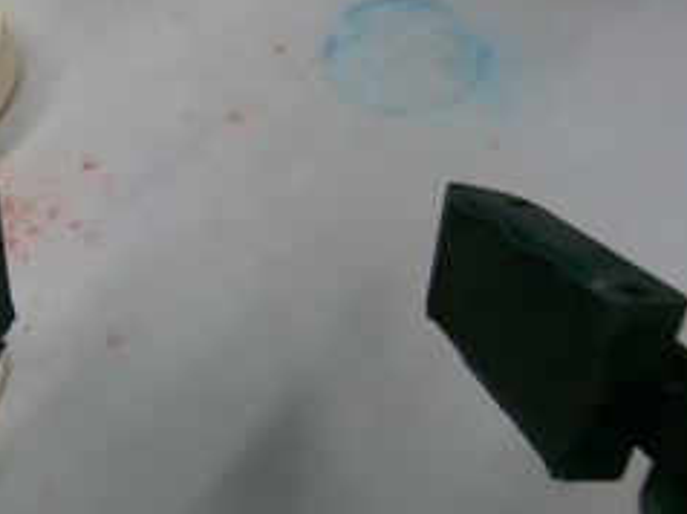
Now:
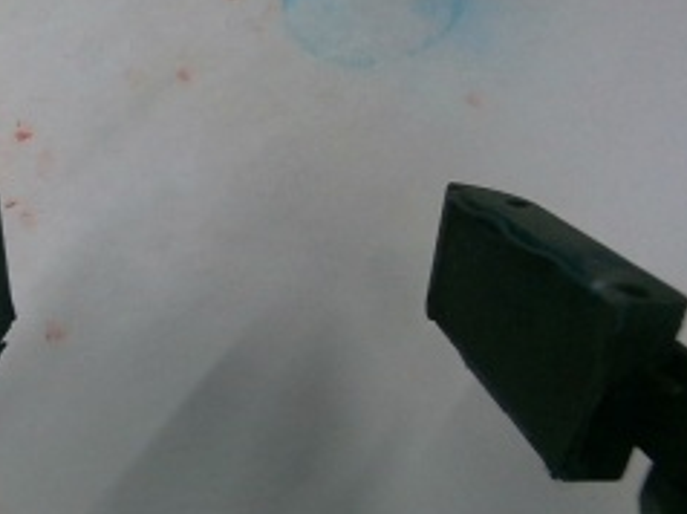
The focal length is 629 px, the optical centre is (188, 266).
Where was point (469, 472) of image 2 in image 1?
[489, 474]
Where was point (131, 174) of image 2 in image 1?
[186, 203]
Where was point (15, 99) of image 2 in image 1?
[82, 134]
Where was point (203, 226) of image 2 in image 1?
[250, 250]
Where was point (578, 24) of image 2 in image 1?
[592, 84]
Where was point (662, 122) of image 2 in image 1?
[667, 172]
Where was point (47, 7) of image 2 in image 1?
[113, 54]
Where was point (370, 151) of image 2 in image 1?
[403, 189]
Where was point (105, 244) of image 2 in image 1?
[161, 263]
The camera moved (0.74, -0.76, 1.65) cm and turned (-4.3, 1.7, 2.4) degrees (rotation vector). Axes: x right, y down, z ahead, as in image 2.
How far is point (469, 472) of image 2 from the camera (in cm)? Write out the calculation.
In image 1: (489, 474)
Lens distortion: small
With the camera's turn undone = (489, 474) rotated by (4.3, -1.7, -2.4) degrees = (468, 409)
Parallax in y = 409 - 472 = -63 px
Pixels from centre = 409 - 266 = 143 px
Depth = (focal length * move down - pixels from centre * move ahead) / parallax = (629 * (-0.76) - 143 * 1.65) / (-63) = (-478.04 - 235.95) / (-63) = -713.99 / (-63) = 11.3 cm
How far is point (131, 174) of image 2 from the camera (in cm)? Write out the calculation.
In image 1: (186, 203)
Lens distortion: small
With the camera's turn undone = (186, 203) rotated by (4.3, -1.7, -2.4) degrees = (164, 155)
Parallax in x = 164 - 131 = 33 px
Pixels from centre = 164 - 188 = -24 px
Depth = (focal length * move right - pixels from centre * move ahead) / parallax = (629 * 0.74 - (-24) * 1.65) / 33 = (465.46 - (-39.6)) / 33 = 505.06 / 33 = 15.3 cm
